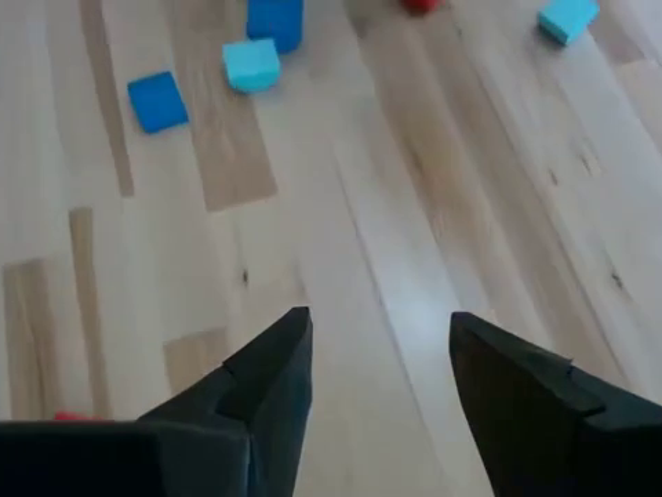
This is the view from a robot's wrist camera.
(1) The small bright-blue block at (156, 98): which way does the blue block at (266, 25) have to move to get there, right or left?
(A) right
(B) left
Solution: B
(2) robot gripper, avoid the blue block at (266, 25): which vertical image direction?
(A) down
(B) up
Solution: A
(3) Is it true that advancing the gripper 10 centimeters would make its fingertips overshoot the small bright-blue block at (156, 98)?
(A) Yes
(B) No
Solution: B
